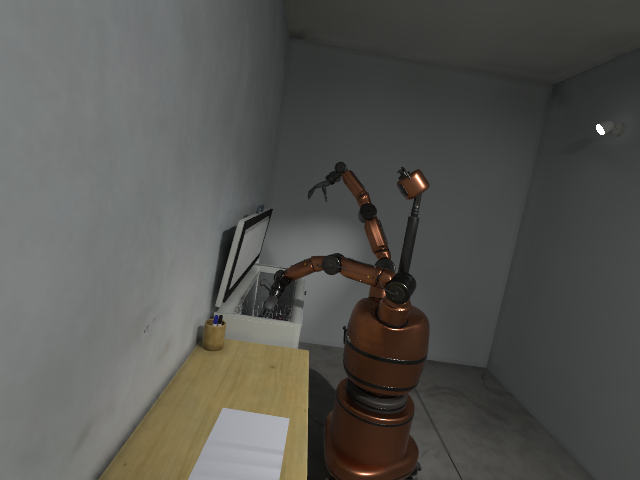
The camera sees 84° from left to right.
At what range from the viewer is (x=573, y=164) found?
9.014 ft

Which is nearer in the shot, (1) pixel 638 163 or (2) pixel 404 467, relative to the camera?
(2) pixel 404 467

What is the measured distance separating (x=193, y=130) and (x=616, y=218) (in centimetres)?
261.1

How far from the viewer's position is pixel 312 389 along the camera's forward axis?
103.93 inches

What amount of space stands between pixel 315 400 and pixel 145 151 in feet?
7.219

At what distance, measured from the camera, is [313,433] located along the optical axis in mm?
2165

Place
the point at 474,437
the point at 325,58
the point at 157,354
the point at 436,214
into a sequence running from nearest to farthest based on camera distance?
the point at 157,354 < the point at 474,437 < the point at 325,58 < the point at 436,214

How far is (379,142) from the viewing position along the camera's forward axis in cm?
317.7

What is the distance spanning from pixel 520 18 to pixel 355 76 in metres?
1.293

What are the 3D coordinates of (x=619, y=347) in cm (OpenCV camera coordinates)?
(180.4, 64.8, 213.5)

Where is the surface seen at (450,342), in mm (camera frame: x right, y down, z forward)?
(1275, 1001, 3462)

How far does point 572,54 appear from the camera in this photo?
254.8cm

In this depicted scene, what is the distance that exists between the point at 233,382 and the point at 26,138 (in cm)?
100.7

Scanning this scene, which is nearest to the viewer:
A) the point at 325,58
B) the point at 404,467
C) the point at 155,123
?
the point at 155,123

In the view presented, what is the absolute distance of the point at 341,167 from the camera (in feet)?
6.500

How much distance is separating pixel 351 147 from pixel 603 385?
247.9cm

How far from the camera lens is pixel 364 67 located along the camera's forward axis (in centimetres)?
308.4

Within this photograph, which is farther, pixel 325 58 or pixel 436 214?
pixel 436 214

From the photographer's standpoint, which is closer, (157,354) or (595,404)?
(157,354)

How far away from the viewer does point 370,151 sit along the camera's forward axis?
10.453 feet

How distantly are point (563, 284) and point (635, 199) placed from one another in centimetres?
76.4

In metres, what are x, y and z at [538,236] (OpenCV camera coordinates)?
(1.867, -0.030, 3.028)

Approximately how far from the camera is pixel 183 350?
132.5 centimetres
